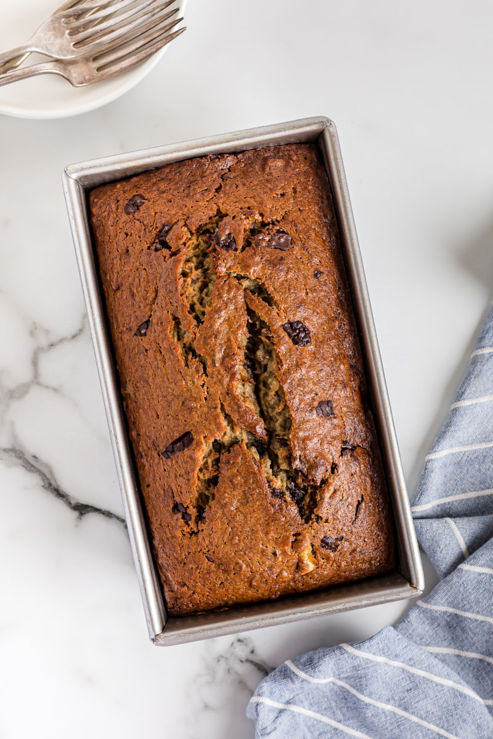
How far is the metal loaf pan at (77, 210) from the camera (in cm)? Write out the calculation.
Edge pixels: (195, 140), (288, 623)
True size ~ 24.3 cm
Apparent size = sqrt((288 - 195)**2 + (623 - 140)**2) = 492 px
Focal length ~ 1580 px
Depth = focal length * true size / apparent size = 1580 * 24.3 / 492 = 78.0 cm
